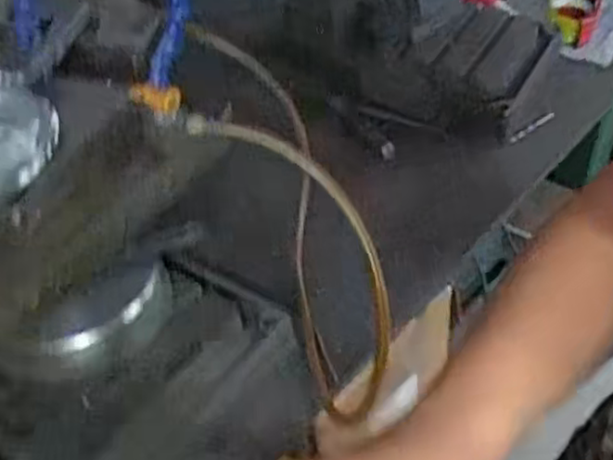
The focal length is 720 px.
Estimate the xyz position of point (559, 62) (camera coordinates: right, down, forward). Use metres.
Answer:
(0.408, -0.270, 1.103)

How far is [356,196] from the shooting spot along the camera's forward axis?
41.92 inches

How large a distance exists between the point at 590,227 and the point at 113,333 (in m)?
0.487

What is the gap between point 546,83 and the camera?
1.083m

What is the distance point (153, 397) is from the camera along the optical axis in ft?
2.383

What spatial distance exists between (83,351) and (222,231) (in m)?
0.343

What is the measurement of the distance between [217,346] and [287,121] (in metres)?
0.266

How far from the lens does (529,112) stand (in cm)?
105.5

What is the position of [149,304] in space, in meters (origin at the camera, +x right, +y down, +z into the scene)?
(-0.153, 0.075, 0.752)

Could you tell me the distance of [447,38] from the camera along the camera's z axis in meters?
1.069

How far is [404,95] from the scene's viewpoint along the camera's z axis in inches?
41.80

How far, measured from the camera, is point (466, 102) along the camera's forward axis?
1.052m

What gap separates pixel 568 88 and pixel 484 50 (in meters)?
0.152

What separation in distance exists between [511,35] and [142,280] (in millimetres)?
702

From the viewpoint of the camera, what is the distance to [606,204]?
0.372 meters

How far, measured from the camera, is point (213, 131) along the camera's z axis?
57.7 cm

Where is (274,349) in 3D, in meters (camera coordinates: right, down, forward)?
(-0.030, 0.127, 0.779)
